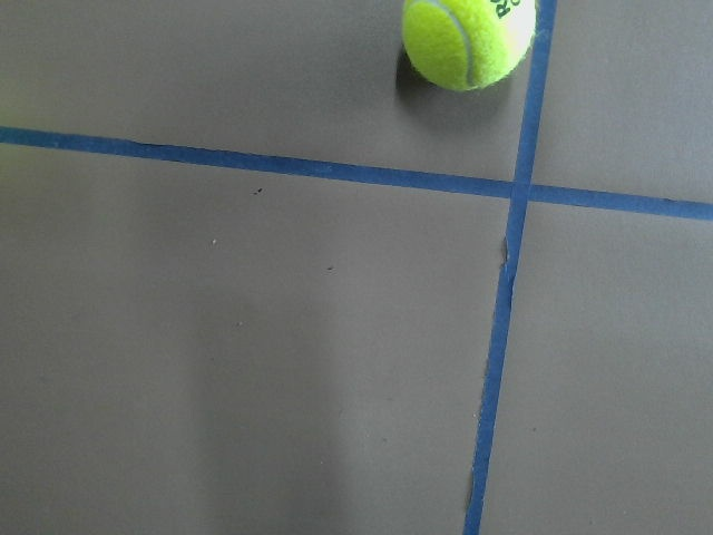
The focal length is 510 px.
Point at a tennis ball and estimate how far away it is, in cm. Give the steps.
Location: (468, 39)
Endpoints: (403, 45), (531, 45)
Apparent size = 531 - 403 = 128 px
True size ≈ 6.6 cm
Depth = focal length · true size / apparent size = 510 · 6.6 / 128 = 26.3 cm
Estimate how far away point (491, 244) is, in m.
0.317
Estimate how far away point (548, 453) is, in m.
0.328
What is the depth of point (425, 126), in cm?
31.2
